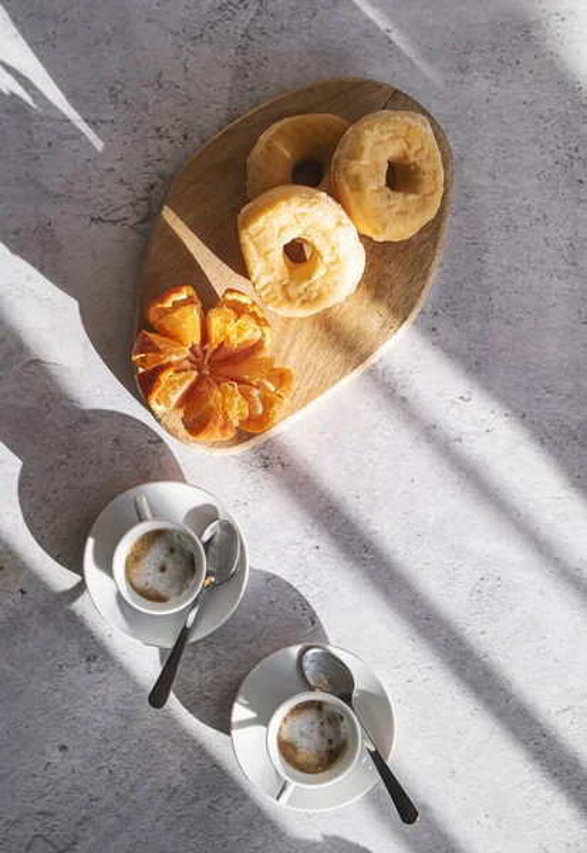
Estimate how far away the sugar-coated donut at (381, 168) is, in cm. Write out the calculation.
Endpoints: (387, 110), (387, 242)
Physical size ≈ 9.1 cm
Size in pixels = 242 - 110 = 132 px
Focal length ≈ 1220 px
Distance = focal length · physical size / size in pixels = 1220 · 9.1 / 132 = 84.1 cm
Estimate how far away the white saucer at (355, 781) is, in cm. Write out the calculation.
Endpoints: (301, 644), (301, 812)
Physical size ≈ 12.2 cm
Size in pixels = 812 - 644 = 168 px
Distance = focal length · physical size / size in pixels = 1220 · 12.2 / 168 = 88.6 cm
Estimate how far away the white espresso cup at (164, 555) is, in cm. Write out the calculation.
Endpoints: (141, 494), (142, 613)
Physical size ≈ 8.1 cm
Size in pixels = √((142 - 141)² + (613 - 494)²) = 119 px
Distance = focal length · physical size / size in pixels = 1220 · 8.1 / 119 = 83.0 cm
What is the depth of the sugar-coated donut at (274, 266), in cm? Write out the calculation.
Endpoints: (297, 185), (297, 318)
Physical size ≈ 9.0 cm
Size in pixels = 318 - 185 = 133 px
Distance = focal length · physical size / size in pixels = 1220 · 9.0 / 133 = 82.6 cm
